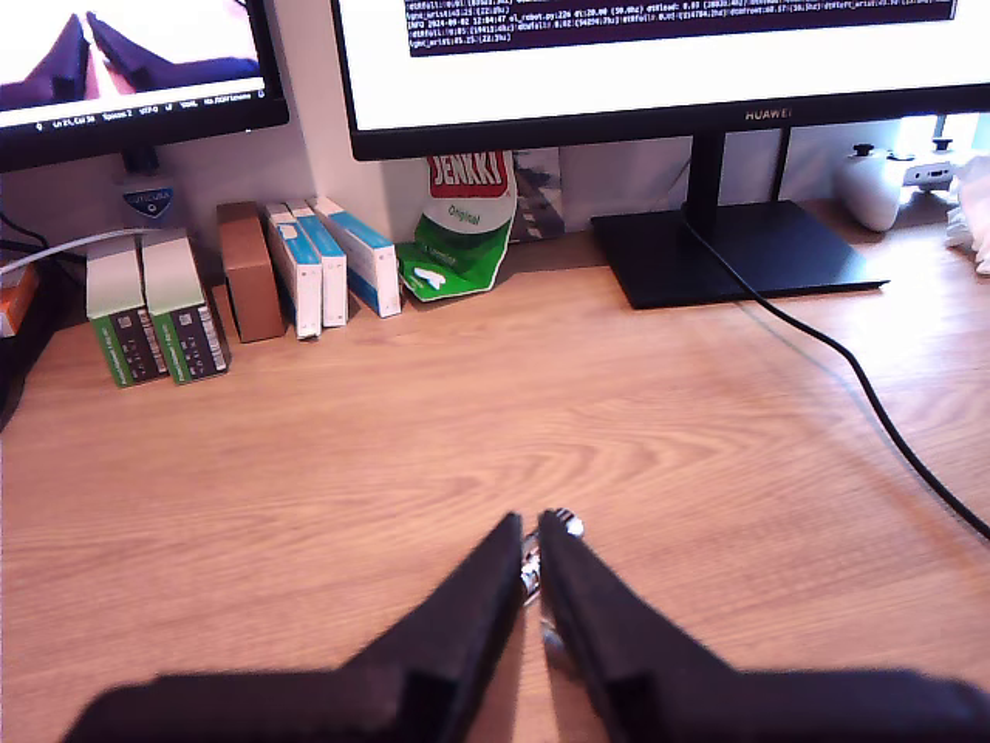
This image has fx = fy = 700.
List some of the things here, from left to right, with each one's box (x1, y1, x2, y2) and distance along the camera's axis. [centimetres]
- black computer monitor: [0, 0, 289, 172]; 42.4 cm
- orange box: [0, 265, 39, 337]; 48.7 cm
- green and white box: [87, 237, 169, 387]; 41.4 cm
- green and white box: [142, 231, 230, 384]; 43.0 cm
- brown box: [217, 203, 286, 344]; 47.5 cm
- green and white box: [265, 204, 323, 339]; 46.9 cm
- green and white box: [286, 201, 348, 328]; 48.6 cm
- blue and white box: [309, 197, 401, 317]; 49.0 cm
- black computer monitor: [331, 0, 990, 308]; 44.6 cm
- green snack bag: [396, 152, 517, 302]; 57.5 cm
- white game controller: [834, 138, 962, 232]; 59.6 cm

